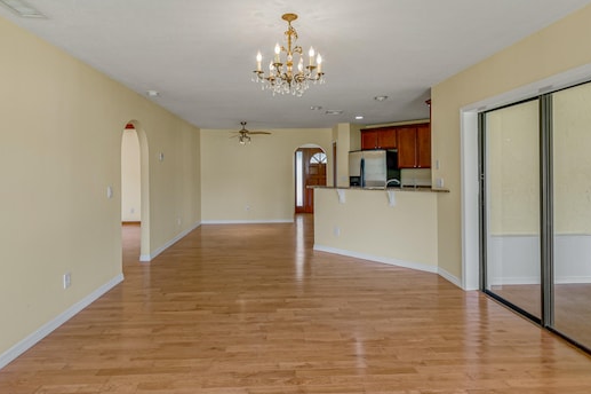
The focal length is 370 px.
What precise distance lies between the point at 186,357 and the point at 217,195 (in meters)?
6.83

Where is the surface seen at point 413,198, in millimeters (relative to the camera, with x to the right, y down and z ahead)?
(1569, 18, 4921)

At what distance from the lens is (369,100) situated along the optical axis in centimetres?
546

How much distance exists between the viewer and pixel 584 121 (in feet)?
9.95

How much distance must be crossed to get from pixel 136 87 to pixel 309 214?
686 centimetres

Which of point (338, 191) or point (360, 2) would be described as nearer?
point (360, 2)

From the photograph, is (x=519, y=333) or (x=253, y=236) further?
(x=253, y=236)

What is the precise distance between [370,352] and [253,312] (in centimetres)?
121

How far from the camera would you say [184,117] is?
699 cm

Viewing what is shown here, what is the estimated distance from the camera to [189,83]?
429cm

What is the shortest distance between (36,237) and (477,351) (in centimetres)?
345

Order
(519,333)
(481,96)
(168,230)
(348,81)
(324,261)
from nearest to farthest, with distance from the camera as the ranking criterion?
(519,333) → (481,96) → (348,81) → (324,261) → (168,230)

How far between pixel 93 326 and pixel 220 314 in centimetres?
106

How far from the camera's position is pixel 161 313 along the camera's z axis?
3457 millimetres

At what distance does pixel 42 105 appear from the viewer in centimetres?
292

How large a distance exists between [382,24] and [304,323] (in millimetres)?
2463

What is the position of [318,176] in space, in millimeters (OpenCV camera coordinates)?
(686, -611, 11036)

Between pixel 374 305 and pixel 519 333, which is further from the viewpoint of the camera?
pixel 374 305

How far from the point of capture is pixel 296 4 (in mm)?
2305

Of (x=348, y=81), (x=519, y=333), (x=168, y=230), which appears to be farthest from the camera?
(x=168, y=230)

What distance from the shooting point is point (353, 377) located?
2.39m

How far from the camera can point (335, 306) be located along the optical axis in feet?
11.8

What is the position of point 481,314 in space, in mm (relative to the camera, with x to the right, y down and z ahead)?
(1691, 1059, 3407)
